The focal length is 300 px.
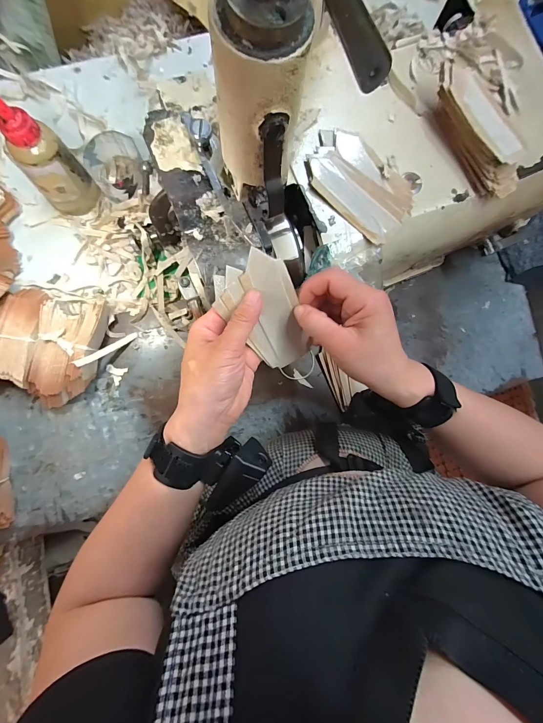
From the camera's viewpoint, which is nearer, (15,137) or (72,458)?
(15,137)

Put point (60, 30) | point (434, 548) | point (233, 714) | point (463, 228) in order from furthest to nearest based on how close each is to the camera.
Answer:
point (60, 30) > point (463, 228) > point (434, 548) > point (233, 714)

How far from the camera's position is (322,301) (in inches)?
10.83

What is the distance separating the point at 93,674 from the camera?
0.663 ft

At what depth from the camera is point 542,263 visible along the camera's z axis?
457 millimetres

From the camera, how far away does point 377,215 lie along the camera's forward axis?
30.5 centimetres

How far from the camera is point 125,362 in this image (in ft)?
1.345

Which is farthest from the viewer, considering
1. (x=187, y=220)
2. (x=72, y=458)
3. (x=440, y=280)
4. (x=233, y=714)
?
(x=440, y=280)

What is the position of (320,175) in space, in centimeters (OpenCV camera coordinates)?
(4.9, -18.4, 30.0)

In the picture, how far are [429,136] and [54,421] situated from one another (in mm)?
552

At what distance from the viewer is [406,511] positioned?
19.2 centimetres

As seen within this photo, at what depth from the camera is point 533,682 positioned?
13.7cm

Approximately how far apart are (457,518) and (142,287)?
1.383 ft

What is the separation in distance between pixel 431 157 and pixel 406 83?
8.5 centimetres

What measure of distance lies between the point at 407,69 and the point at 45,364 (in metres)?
0.520

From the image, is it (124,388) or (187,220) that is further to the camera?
(124,388)

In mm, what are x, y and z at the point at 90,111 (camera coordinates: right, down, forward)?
(-256, -353, 427)

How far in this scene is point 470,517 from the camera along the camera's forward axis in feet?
0.620

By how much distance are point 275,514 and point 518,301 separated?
0.486m

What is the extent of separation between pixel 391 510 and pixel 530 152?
409mm

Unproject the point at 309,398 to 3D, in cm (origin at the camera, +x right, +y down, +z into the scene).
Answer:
(5.5, 5.3, 43.8)

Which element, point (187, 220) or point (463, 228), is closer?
point (187, 220)

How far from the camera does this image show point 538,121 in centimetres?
33.5
